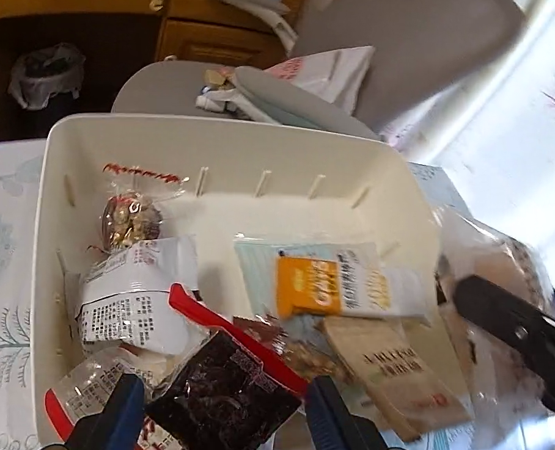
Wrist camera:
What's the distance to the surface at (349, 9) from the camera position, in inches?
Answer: 28.2
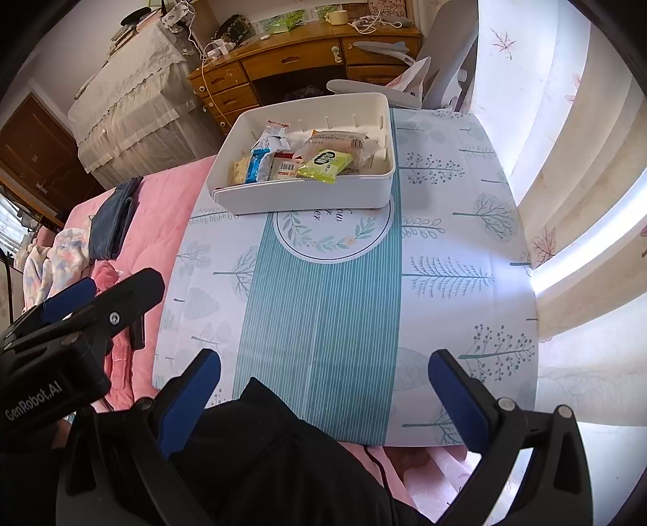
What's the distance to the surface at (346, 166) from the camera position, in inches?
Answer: 12.0
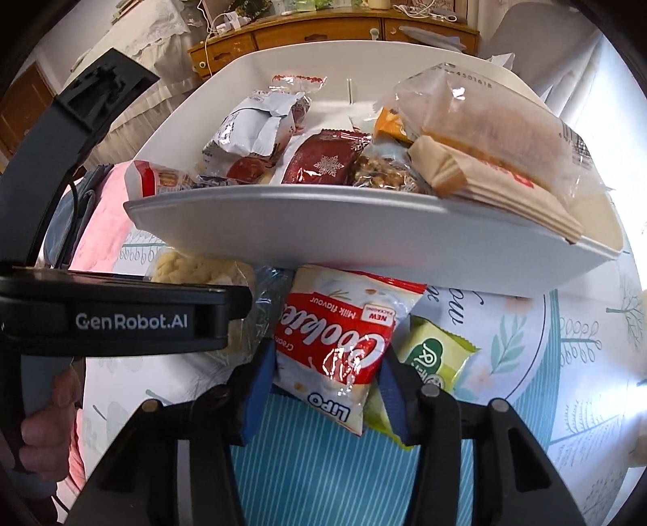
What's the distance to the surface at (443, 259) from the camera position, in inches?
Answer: 4.4
